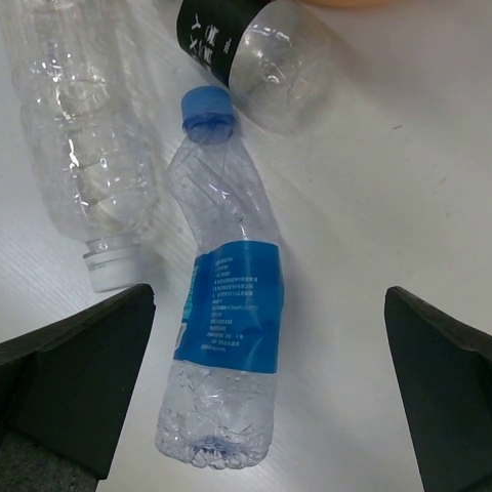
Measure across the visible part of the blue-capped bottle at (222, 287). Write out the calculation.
Physical size ≈ 20.1 cm
Opposite edges: (214, 467), (231, 106)
Apparent size = √((231 − 214)² + (467 − 106)²) = 361 px
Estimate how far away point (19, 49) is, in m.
0.273
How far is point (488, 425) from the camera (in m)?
0.074
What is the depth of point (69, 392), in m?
0.092
